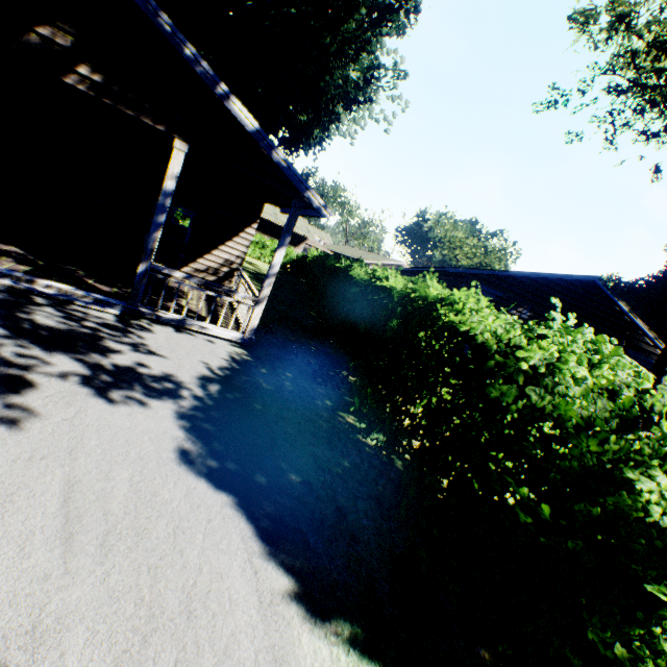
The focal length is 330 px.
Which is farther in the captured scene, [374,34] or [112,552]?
[374,34]

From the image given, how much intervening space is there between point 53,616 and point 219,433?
2.45m

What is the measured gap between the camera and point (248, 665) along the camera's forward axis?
2236 millimetres

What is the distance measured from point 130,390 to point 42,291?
338 cm

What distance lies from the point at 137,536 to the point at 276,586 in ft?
4.04

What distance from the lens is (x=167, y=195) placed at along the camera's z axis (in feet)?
21.5

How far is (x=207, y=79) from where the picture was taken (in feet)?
18.9

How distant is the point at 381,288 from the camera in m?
8.07

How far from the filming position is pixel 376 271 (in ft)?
28.5

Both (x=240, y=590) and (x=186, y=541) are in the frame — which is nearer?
(x=240, y=590)

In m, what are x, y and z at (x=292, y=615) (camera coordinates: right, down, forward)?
(-0.33, 2.24, 2.65)

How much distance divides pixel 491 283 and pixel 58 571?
16.8m

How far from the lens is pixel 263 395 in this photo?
19.8 feet

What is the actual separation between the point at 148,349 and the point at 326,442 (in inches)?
139

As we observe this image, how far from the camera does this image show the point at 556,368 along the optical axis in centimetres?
301

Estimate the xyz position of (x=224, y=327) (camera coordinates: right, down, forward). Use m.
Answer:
(-2.75, -0.14, 8.42)

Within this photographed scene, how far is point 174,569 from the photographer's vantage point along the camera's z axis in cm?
262

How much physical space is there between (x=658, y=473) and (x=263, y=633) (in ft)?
9.99

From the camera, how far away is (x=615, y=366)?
2615 millimetres

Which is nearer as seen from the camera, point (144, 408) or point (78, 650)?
point (78, 650)

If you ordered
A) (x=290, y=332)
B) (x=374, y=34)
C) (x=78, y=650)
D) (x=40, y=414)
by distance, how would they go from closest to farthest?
(x=78, y=650), (x=40, y=414), (x=290, y=332), (x=374, y=34)

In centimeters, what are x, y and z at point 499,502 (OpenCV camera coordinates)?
(137, 139, 274)

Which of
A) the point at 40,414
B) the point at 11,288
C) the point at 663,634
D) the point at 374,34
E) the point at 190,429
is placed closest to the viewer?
the point at 663,634
